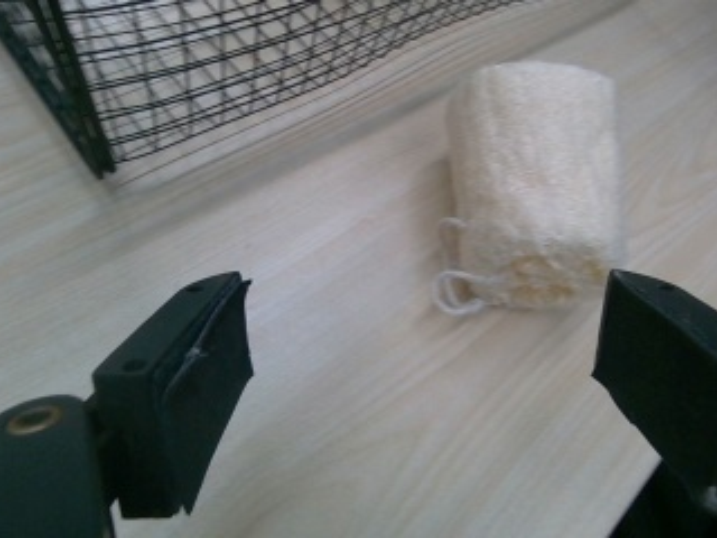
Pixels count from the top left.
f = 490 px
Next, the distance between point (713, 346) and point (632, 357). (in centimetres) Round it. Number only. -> 2
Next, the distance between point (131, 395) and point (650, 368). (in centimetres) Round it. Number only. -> 8
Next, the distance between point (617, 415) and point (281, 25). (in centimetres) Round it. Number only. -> 23
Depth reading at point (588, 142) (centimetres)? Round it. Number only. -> 16
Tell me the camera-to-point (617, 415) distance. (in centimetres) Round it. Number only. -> 19
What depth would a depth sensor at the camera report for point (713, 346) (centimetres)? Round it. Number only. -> 7
